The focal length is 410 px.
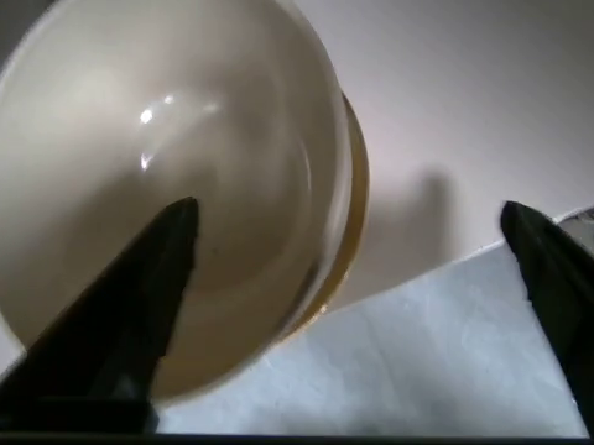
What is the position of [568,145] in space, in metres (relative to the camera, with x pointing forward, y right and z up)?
(0.140, 0.099, 0.028)

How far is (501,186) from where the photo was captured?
5.78 inches

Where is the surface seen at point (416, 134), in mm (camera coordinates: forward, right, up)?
(162, 49, 36)

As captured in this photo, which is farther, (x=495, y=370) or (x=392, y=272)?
(x=495, y=370)

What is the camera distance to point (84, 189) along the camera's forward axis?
0.170 metres

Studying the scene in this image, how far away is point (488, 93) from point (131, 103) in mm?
142

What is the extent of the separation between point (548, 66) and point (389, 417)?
519 millimetres

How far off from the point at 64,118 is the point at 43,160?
0.059ft

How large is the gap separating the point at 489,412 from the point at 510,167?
47.7 cm

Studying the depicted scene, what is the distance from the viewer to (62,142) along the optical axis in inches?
6.37

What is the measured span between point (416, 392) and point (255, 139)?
491 mm

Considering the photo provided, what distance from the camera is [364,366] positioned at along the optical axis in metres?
0.561

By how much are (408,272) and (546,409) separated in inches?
18.60

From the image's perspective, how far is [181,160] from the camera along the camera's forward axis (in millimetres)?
174

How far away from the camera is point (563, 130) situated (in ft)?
0.464

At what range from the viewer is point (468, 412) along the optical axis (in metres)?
0.513

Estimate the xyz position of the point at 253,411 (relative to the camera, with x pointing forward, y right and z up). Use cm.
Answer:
(61.4, -6.5, -28.6)

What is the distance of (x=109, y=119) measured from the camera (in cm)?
16.6

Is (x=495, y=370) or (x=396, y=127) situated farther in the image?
(x=495, y=370)

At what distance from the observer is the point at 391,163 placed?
0.164m
